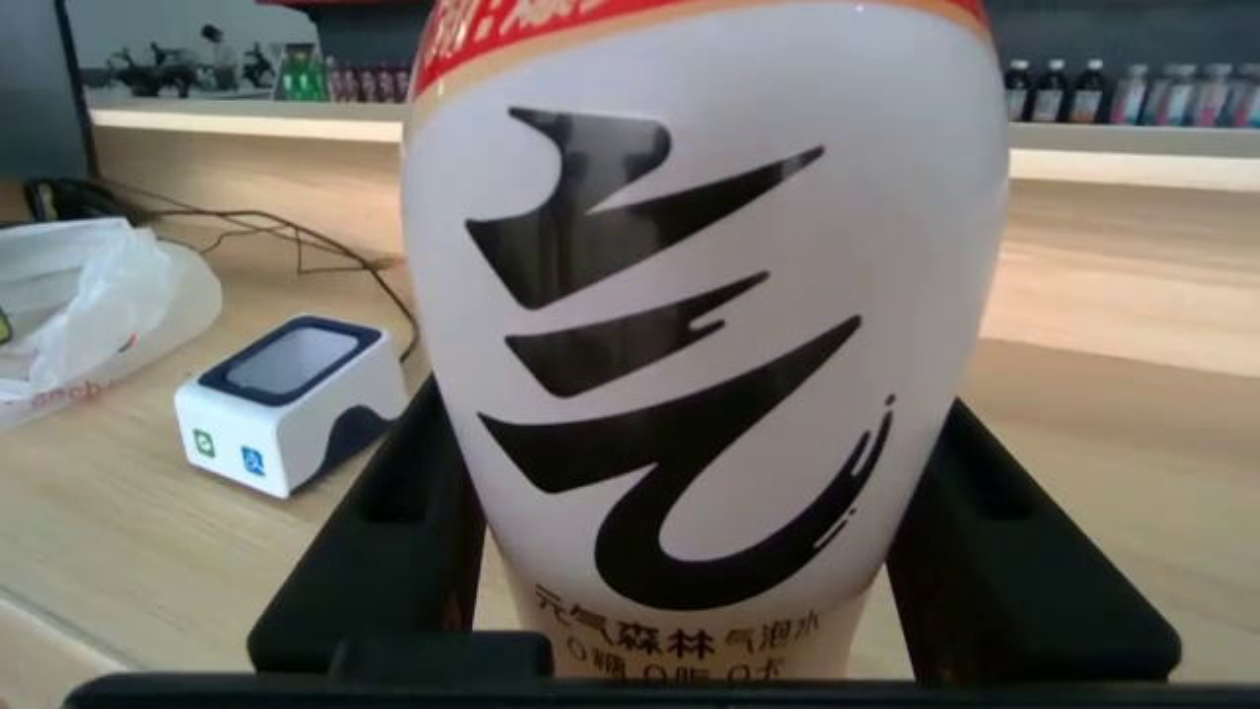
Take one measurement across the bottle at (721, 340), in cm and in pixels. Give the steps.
Actual size ~ 6.6 cm
Opposite edges: (426, 340), (975, 340)
Size in pixels = 975 - 426 = 549 px
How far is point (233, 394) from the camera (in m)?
0.35
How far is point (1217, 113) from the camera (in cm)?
62.3
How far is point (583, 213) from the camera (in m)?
0.06
